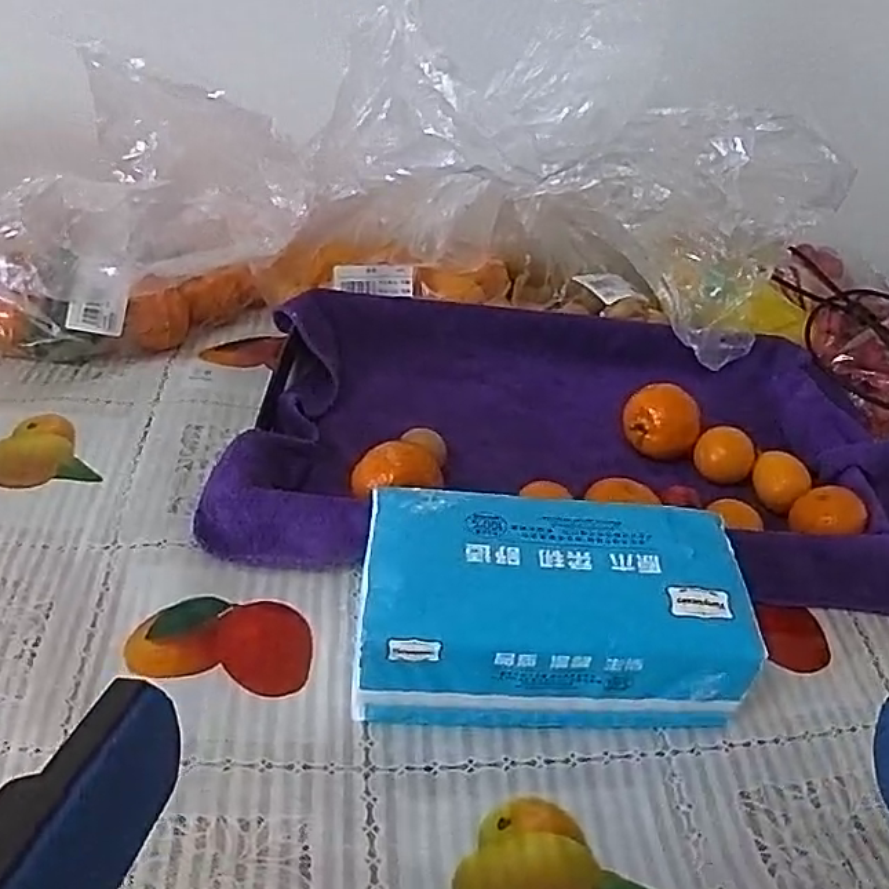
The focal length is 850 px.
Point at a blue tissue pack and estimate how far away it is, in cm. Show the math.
Pixel: (557, 611)
Endpoints: (354, 604), (756, 618)
Span in the image = sqrt((756 - 354)**2 + (618 - 604)**2) = 402 px
Real span ~ 15.4 cm
Distance = focal length * real span / span in the image = 850 * 15.4 / 402 = 32.6 cm
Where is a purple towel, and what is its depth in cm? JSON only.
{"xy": [516, 387], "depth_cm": 53.2}
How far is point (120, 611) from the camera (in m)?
0.343
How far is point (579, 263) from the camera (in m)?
0.577
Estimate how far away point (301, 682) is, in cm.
33.2
